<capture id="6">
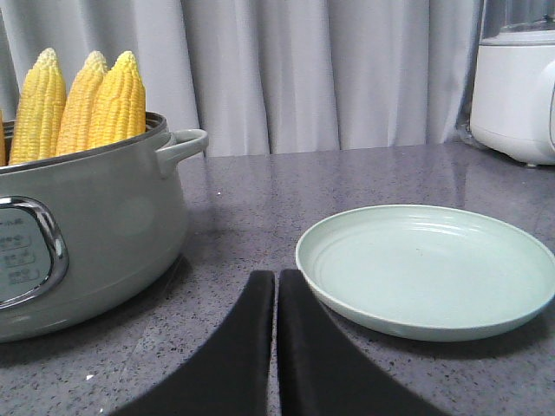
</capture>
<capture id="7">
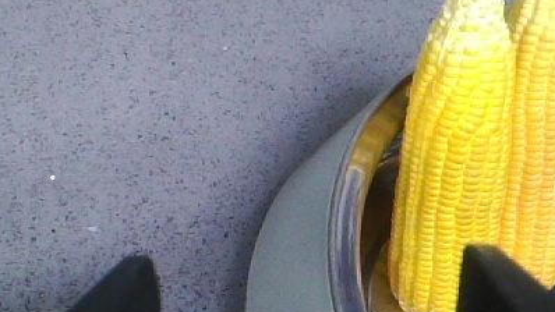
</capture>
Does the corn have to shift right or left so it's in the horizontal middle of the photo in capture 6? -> Right
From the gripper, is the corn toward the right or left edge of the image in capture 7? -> Right
